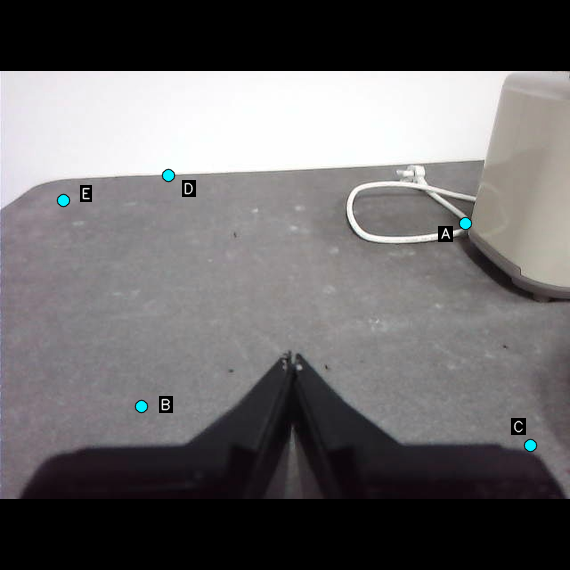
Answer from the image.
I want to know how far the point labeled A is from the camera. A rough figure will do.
53cm

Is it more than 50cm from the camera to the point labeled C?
no

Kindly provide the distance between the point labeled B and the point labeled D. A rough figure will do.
53cm

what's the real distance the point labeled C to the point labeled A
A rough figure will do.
34cm

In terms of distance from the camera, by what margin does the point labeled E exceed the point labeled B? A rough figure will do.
34cm

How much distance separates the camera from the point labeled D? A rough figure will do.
72cm

